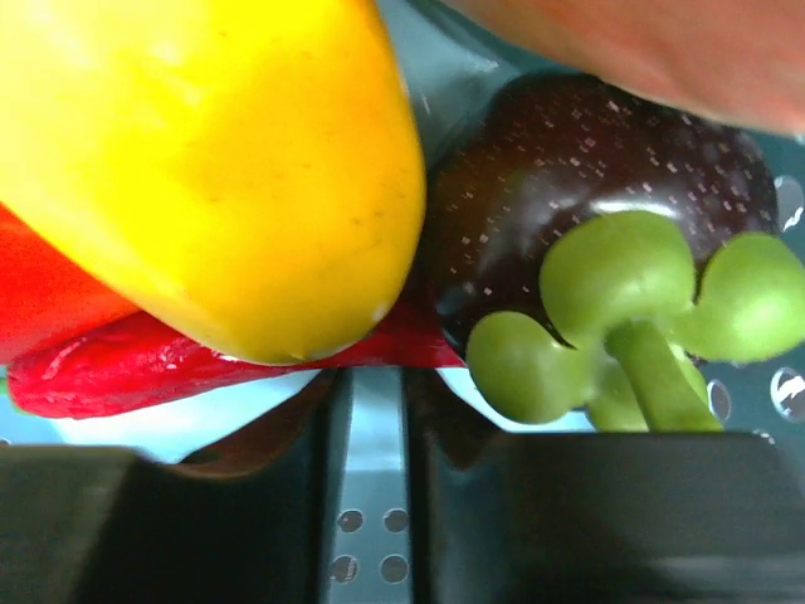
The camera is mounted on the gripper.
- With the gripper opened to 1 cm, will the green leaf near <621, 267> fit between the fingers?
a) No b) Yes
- a) No
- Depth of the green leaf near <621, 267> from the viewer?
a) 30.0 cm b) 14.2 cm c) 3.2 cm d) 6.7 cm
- d) 6.7 cm
